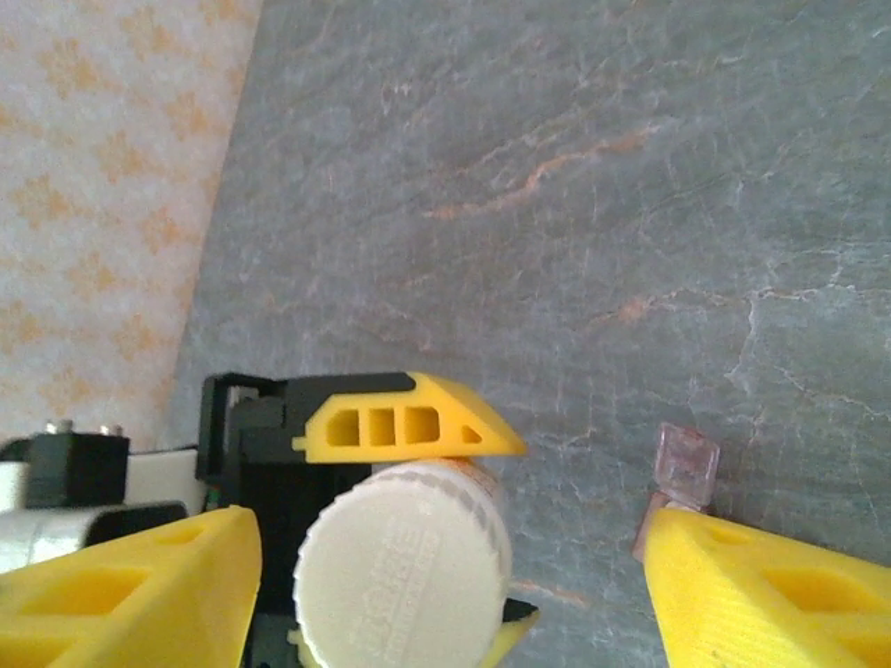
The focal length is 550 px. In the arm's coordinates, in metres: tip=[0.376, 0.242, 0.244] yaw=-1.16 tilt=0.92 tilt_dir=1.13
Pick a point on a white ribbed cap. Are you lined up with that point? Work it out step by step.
White ribbed cap: pixel (404, 571)
Where the gripper would land if lowered straight down: (756, 468)
Gap right in the picture ~ -0.016 m
Gap up in the picture ~ -0.008 m
Picture right, in the arm's axes = (cos(yaw), sin(yaw)) = (cos(-1.16), sin(-1.16)) = (0.399, -0.917)
Picture up, in the arm's axes = (-sin(yaw), cos(yaw)) = (0.917, 0.399)
Move = gap right * picture right + gap up * picture up = -0.016 * (0.399, -0.917) + (-0.008) * (0.917, 0.399) = (-0.014, 0.011) m
New position = tip + move = (0.376, 0.242) + (-0.014, 0.011) = (0.362, 0.253) m
Length of the move = sqrt((-0.014)**2 + 0.011**2) = 0.018 m
Lined up (within 0.02 m)? 0.018 < 0.02, so yes
